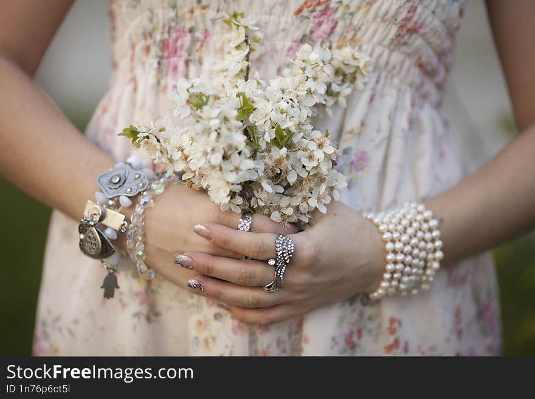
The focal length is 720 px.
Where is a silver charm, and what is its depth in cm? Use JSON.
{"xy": [122, 181], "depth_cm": 48.2}
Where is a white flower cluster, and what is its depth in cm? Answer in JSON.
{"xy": [258, 129], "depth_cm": 43.4}
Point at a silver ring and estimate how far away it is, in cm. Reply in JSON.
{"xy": [280, 260], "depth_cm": 45.9}
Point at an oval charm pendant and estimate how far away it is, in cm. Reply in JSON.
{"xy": [94, 242], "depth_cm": 48.0}
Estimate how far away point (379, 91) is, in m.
0.533
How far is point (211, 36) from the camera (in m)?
0.509
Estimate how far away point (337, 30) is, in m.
0.505
